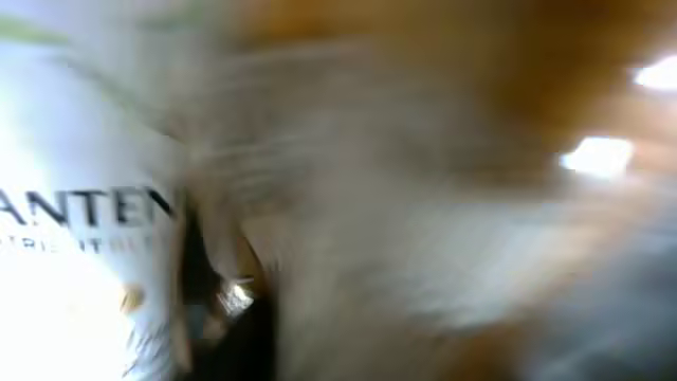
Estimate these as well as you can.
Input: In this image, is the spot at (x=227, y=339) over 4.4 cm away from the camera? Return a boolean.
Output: True
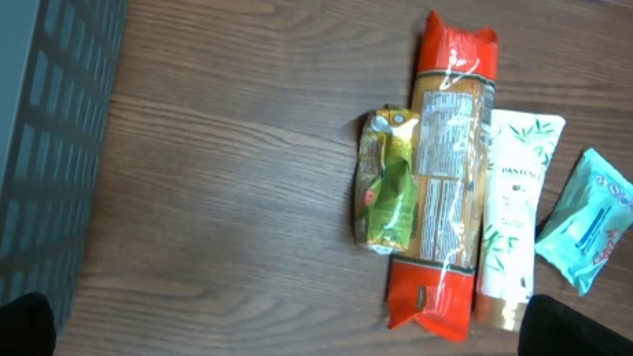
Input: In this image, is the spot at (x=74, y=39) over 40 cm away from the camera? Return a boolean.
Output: False
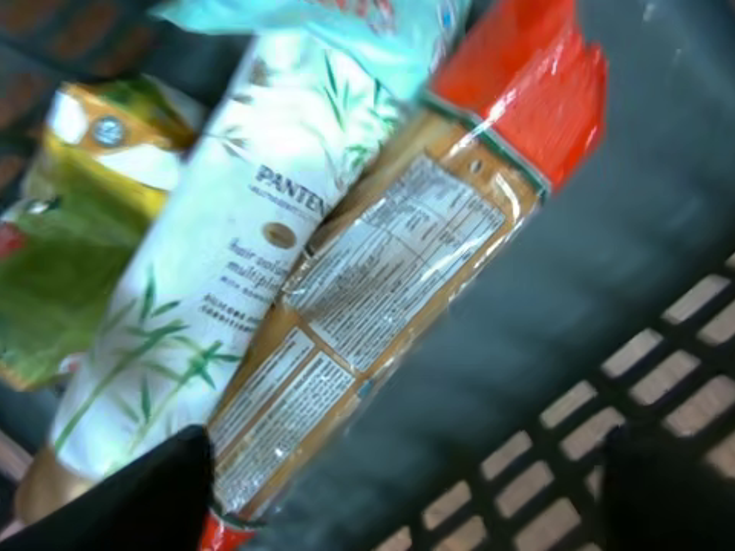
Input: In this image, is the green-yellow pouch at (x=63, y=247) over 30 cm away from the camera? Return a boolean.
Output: False
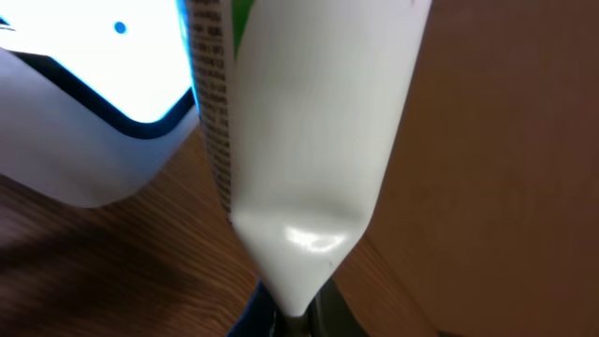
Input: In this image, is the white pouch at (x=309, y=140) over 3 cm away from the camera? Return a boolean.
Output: True
